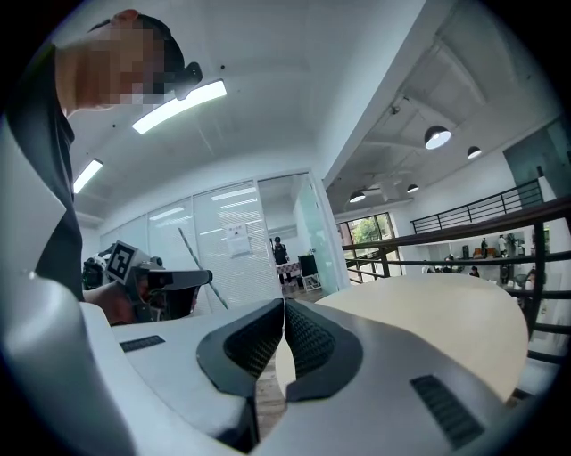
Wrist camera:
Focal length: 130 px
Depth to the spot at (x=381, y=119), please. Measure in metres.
Around 2.1 m.
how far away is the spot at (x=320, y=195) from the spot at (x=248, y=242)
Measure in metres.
Around 1.3 m.
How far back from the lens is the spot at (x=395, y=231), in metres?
Around 4.8 m.
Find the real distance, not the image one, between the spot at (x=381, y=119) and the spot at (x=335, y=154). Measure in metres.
Around 2.1 m.
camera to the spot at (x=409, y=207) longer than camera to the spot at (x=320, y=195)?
Yep.
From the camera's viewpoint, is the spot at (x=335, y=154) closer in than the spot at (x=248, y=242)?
Yep.
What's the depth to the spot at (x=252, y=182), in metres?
Around 1.9 m.
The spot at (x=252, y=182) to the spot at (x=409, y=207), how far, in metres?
Around 6.8 m.
